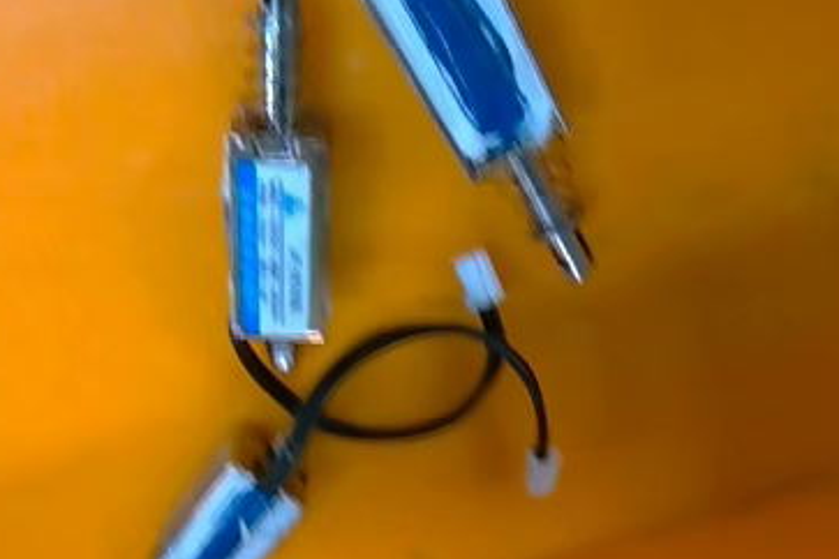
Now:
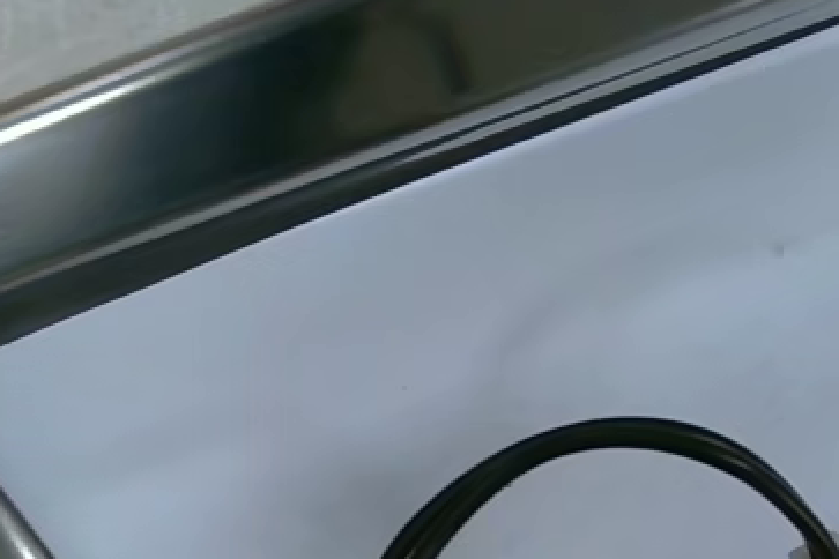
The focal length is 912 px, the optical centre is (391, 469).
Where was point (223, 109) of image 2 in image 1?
out of view
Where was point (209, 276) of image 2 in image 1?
out of view
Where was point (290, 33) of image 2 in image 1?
out of view
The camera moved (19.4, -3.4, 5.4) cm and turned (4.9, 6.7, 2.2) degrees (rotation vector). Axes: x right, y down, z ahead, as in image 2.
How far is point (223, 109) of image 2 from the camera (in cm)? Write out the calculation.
Same point in image 1: out of view, so can't triangulate
Depth by eye ~ 6.9 cm
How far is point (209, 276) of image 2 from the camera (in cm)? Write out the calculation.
Same point in image 1: out of view, so can't triangulate
Depth by eye ~ 10.3 cm
